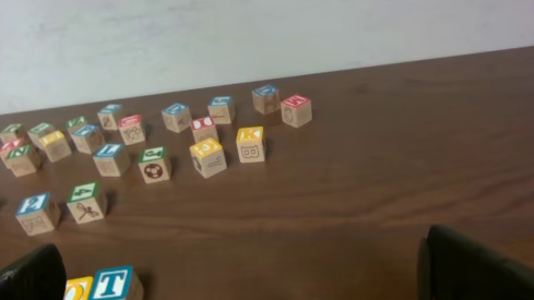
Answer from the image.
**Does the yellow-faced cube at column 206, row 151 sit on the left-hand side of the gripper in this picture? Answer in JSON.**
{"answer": true}

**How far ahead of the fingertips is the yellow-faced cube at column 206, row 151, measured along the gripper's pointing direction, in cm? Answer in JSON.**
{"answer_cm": 28.8}

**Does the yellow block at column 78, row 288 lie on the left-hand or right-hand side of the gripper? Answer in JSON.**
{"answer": "left"}

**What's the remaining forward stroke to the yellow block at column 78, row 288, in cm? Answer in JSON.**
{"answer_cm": 12.4}

